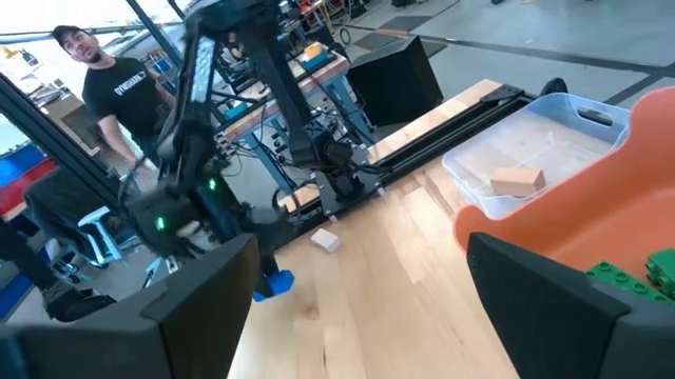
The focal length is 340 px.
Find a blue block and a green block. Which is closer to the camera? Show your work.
Blue block: at (280, 280), depth ≈ 54.0 cm
Green block: at (659, 264), depth ≈ 29.1 cm
Depths: 29.1 < 54.0
Closer to the camera: green block
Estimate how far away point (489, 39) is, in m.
3.142
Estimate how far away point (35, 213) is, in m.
2.243
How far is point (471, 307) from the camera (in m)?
0.387
